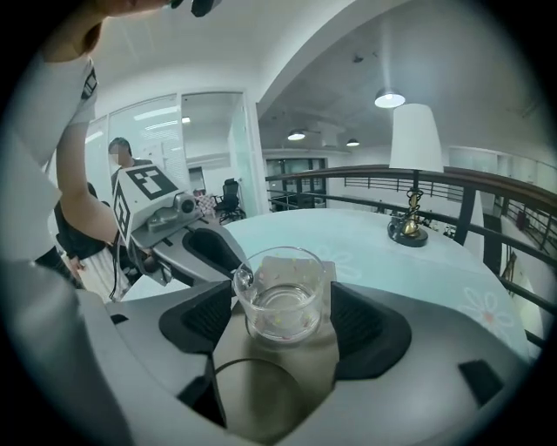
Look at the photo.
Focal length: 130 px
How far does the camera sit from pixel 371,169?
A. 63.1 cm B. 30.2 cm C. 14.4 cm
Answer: A. 63.1 cm
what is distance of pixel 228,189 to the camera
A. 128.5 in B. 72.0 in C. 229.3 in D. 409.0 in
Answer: A. 128.5 in
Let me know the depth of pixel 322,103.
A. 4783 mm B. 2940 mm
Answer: B. 2940 mm
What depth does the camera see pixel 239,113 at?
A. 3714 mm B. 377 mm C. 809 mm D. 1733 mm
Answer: D. 1733 mm
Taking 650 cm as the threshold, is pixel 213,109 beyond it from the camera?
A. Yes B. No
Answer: B. No
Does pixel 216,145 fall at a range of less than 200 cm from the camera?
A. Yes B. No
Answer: B. No
